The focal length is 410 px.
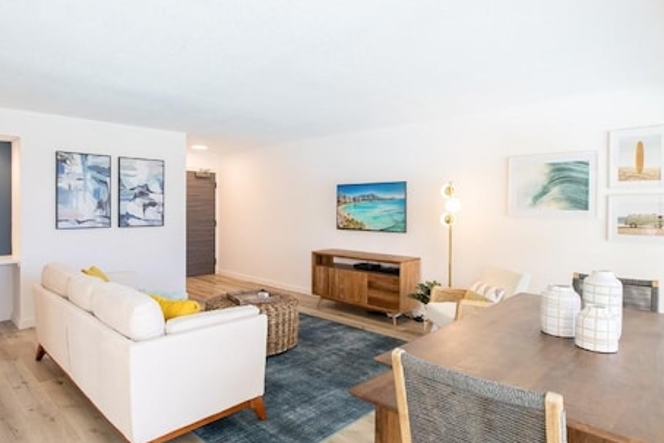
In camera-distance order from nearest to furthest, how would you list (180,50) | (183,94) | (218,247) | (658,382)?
(658,382) < (180,50) < (183,94) < (218,247)

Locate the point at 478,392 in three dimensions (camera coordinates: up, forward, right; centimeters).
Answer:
(-43, 107, 36)

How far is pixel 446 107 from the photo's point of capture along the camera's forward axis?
424 centimetres

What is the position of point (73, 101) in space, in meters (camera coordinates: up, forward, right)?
(1.17, 3.73, -2.53)

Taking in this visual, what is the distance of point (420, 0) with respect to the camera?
2046mm

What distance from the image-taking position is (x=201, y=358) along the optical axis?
2.20 meters

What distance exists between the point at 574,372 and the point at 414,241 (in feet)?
11.5

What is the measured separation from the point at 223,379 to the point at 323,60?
218 cm

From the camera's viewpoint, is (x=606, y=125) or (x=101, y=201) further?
(x=101, y=201)

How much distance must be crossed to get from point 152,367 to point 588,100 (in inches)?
163

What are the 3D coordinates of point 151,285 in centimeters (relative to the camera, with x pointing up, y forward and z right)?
(-85, 524, -242)

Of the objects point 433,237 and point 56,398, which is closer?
point 56,398

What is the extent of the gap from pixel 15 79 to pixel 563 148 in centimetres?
484

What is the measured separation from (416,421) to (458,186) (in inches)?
148

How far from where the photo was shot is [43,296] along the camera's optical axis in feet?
9.70

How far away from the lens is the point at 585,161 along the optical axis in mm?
3883

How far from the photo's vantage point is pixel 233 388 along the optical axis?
7.80 ft

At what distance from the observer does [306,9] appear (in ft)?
6.84

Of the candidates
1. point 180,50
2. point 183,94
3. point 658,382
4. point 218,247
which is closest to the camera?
point 658,382

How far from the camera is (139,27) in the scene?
87.3 inches

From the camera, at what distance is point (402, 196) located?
5.10m

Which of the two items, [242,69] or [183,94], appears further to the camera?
[183,94]

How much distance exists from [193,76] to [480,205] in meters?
3.19
